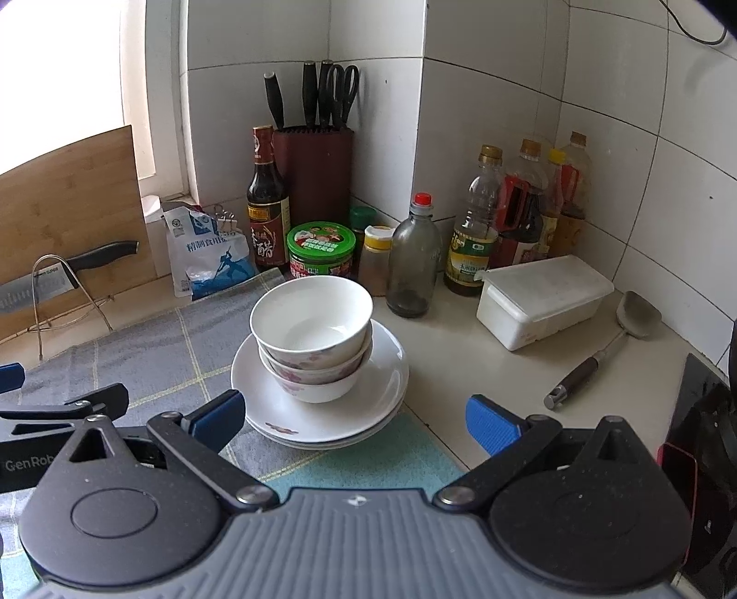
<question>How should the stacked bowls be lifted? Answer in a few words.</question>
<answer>Gently, keeping them level</answer>
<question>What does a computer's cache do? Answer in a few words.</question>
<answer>Stores frequently used data for quick access</answer>
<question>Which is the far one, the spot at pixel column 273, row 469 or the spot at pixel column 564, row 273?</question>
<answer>spot at pixel column 564, row 273</answer>
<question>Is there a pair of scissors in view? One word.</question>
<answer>Yes</answer>
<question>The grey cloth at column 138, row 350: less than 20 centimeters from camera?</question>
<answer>no</answer>
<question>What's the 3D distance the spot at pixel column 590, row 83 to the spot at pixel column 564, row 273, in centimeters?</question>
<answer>40.0</answer>
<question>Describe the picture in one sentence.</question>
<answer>A gripper faces a kitchen counter with stacked bowls on plates, several bottles, a knife block, a white lidded container and a ladle-like utensil against a tiled wall.</answer>
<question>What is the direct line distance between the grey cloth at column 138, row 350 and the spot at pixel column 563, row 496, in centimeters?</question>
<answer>49.4</answer>
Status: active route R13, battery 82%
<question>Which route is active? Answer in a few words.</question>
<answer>Route R13</answer>
